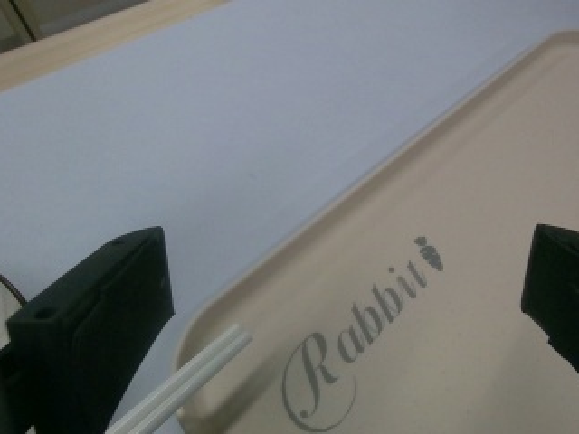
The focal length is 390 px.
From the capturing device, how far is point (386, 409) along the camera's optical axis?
0.143 m

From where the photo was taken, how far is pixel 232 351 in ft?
0.408

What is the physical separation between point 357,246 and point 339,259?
0.011 metres

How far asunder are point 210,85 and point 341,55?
0.102 meters

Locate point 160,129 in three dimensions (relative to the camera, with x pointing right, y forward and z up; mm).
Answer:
(-80, 247, 55)

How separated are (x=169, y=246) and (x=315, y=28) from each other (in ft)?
0.753

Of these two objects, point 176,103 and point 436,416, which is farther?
point 176,103

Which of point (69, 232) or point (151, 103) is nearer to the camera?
point (69, 232)

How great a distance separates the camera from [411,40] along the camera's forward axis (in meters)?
0.309

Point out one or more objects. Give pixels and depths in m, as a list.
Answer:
- tray [485, 225]: 0.193 m

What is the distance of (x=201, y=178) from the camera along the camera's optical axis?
0.222 m

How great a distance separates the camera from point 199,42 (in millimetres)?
312

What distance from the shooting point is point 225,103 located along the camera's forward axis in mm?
263

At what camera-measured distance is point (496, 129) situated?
23.7cm

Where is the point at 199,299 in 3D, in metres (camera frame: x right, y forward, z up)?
(-0.040, 0.176, -0.037)

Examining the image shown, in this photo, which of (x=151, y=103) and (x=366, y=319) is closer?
(x=366, y=319)

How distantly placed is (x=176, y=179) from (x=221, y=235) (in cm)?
4.9

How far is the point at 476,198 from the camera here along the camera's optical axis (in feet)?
0.668
